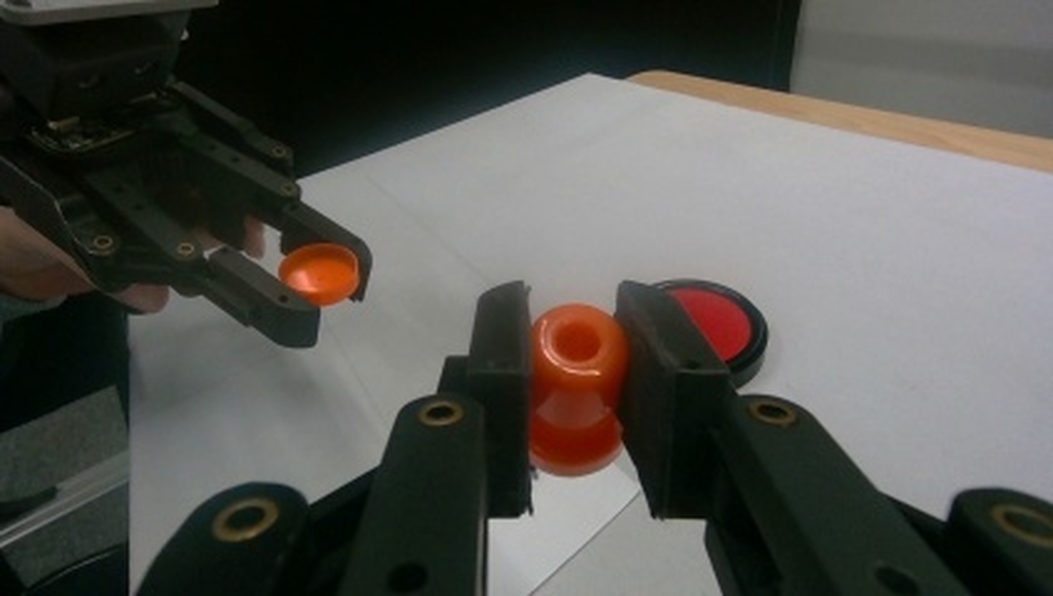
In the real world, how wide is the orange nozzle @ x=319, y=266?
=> The width across the orange nozzle @ x=319, y=266 works out to 0.026 m.
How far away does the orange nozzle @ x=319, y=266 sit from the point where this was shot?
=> The camera is separated from the orange nozzle @ x=319, y=266 by 0.192 m.
